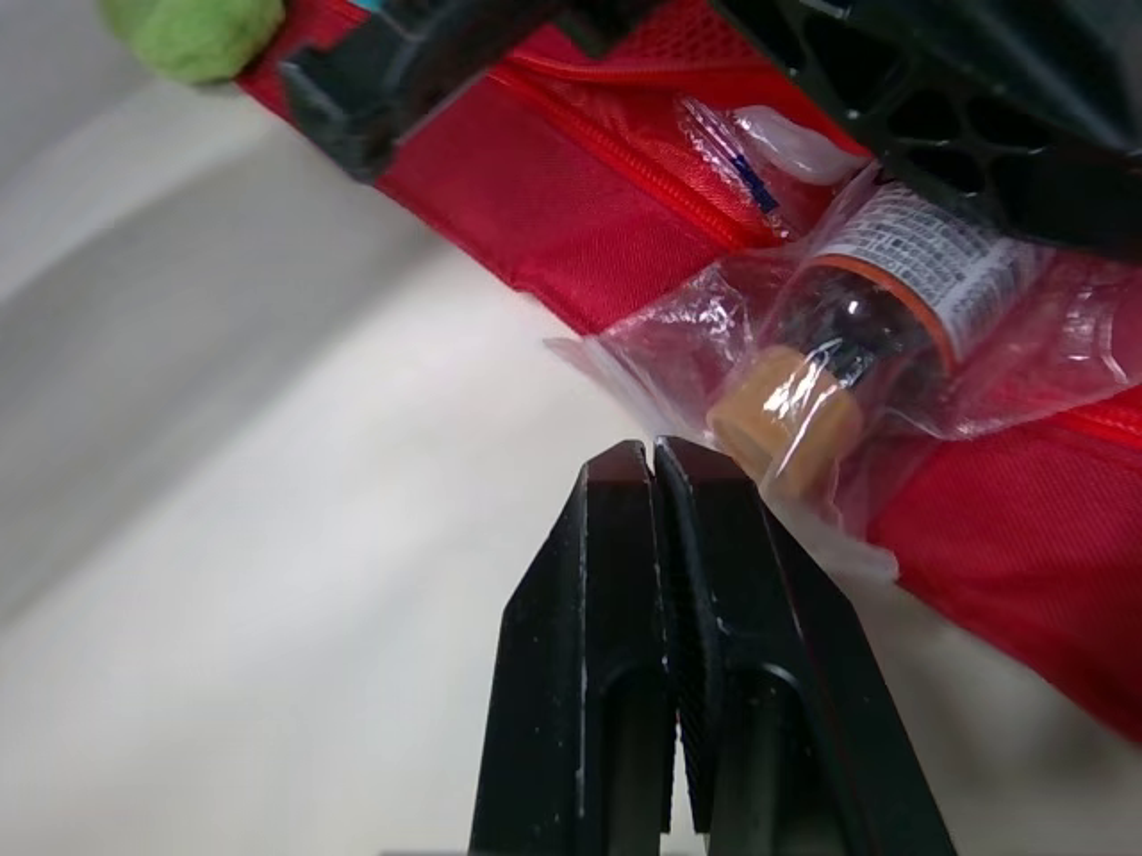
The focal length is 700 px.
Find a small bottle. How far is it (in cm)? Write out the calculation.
Location: (910, 286)
Edges: (800, 272), (931, 393)
Apparent size = √((931 − 800)² + (393 − 272)²) = 178 px
Actual size ≈ 3.0 cm
Depth = focal length × actual size ÷ apparent size = 700 × 3.0 ÷ 178 = 11.8 cm
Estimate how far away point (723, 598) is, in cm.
6.4
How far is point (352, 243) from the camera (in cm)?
17.4
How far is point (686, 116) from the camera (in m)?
0.16
